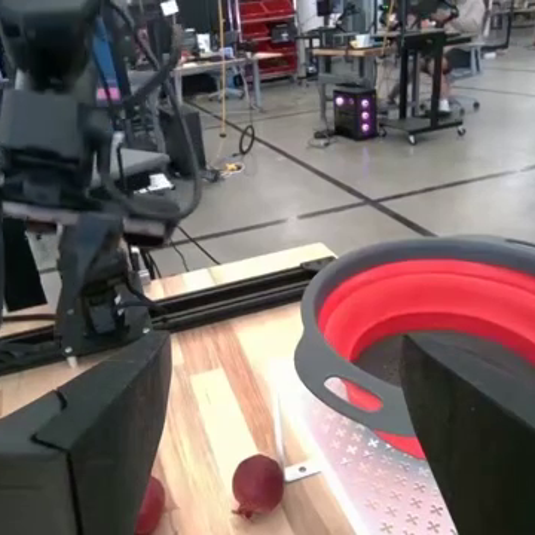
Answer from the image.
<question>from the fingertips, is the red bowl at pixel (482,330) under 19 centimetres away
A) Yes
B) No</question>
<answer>B</answer>
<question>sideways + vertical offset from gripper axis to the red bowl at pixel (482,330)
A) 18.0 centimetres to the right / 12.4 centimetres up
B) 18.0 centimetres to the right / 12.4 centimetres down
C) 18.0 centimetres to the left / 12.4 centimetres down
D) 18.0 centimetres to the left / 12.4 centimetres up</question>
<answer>B</answer>
